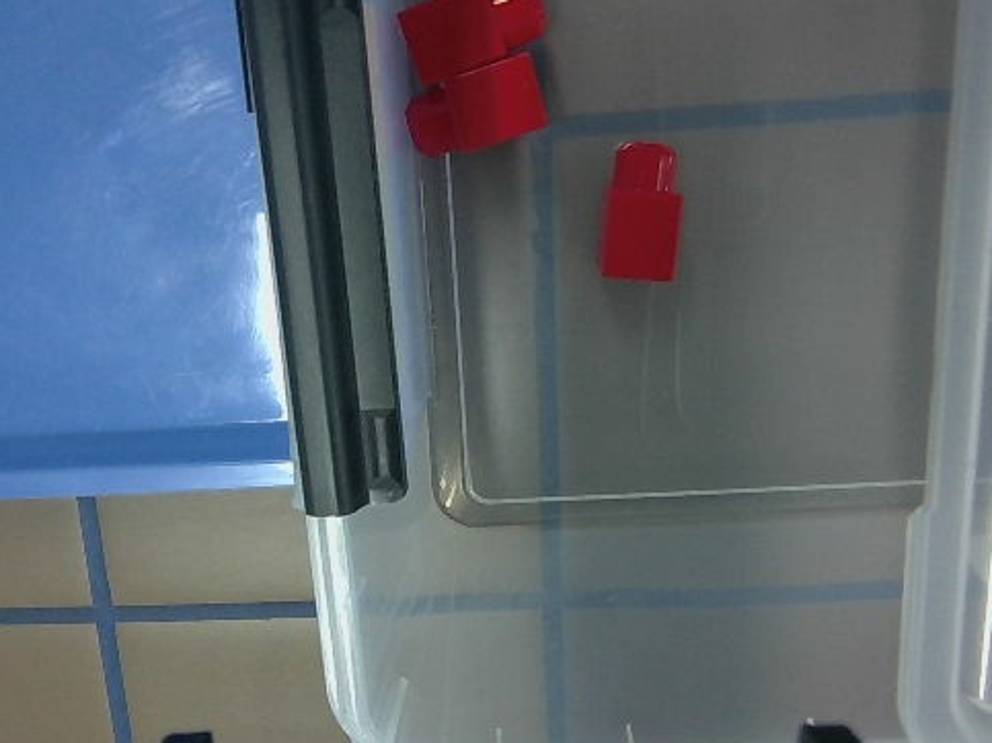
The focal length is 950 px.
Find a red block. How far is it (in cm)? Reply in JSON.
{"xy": [641, 218], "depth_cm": 40.1}
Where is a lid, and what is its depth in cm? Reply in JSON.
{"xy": [31, 128], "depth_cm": 44.4}
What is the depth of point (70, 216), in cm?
45.5
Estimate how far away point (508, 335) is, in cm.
45.7
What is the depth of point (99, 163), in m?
0.447
